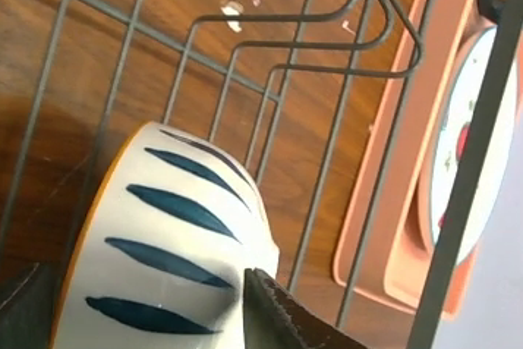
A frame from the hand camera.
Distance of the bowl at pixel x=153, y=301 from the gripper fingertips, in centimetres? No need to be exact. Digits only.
1
